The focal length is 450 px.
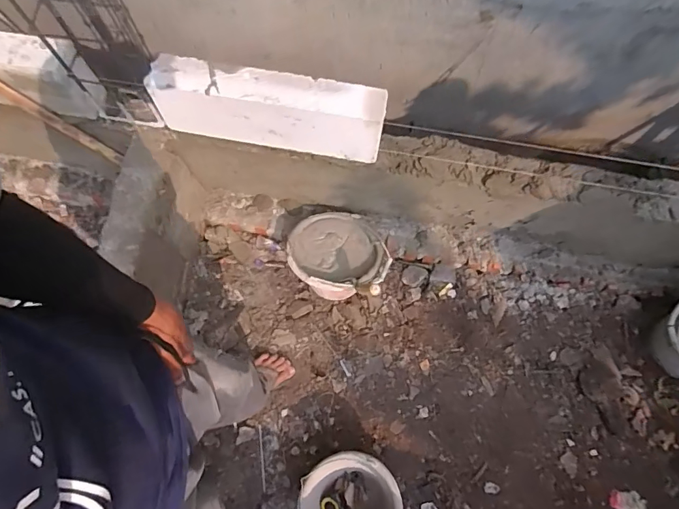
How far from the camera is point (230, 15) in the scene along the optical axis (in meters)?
1.601

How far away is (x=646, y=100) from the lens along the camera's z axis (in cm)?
156.2

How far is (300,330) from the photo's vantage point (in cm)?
137.5

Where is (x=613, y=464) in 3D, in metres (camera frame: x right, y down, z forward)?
(0.728, 0.560, 1.187)

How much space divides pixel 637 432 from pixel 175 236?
4.546 ft

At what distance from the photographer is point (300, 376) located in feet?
4.354

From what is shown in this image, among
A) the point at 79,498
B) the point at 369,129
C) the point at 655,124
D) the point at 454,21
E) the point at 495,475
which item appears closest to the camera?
the point at 79,498

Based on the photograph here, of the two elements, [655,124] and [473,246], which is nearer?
[473,246]

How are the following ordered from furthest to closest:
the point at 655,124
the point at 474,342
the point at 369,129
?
1. the point at 655,124
2. the point at 474,342
3. the point at 369,129

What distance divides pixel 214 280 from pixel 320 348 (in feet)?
1.315

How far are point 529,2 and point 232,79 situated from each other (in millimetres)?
951

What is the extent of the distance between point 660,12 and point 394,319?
117.1cm

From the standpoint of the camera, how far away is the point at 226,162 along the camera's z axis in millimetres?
1283

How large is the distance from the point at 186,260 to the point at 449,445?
0.932 metres

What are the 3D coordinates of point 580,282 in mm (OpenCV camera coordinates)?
(730, 84, 1351)

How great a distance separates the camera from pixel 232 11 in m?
1.586

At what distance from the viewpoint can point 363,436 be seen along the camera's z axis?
1253mm

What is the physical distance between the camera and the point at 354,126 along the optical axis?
3.378 ft

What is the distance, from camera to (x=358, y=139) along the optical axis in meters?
1.079

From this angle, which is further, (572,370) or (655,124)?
(655,124)

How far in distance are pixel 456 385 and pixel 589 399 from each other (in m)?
0.366

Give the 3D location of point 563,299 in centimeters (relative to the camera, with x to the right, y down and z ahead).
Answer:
(67.7, 13.5, 135.2)

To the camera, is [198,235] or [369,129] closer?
[369,129]
